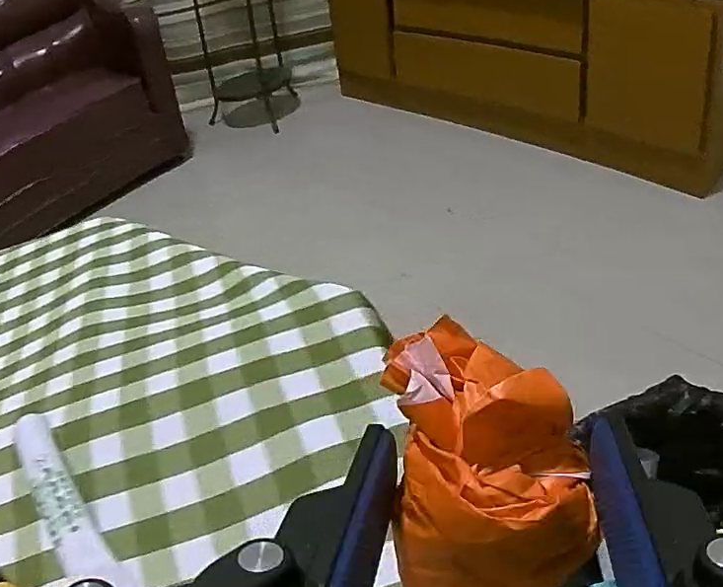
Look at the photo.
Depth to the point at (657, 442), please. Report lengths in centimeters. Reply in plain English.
Roughly 30.7 cm.
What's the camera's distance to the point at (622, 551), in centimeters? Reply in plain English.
8.2 cm or so.
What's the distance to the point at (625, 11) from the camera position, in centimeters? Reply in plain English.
108.7 cm.
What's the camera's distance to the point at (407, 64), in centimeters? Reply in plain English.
Approximately 168.6 cm.
